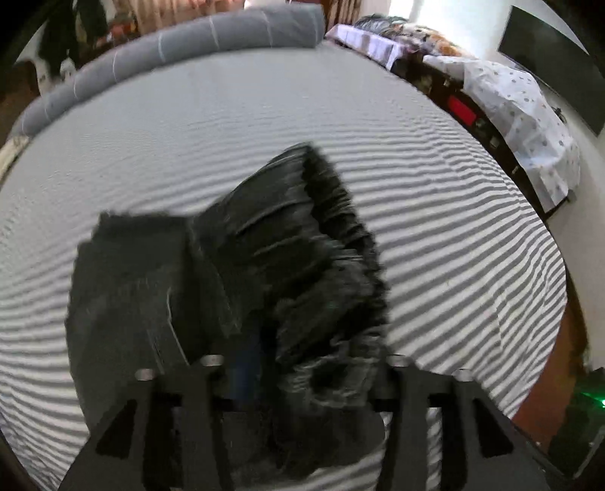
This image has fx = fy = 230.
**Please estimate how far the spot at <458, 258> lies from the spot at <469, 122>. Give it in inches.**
53.6

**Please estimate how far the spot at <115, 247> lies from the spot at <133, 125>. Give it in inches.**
11.5

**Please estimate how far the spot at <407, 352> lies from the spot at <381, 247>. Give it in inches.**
4.0

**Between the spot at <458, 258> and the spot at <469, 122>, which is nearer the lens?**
spot at <458, 258>

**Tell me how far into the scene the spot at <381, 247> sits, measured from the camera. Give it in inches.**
8.4

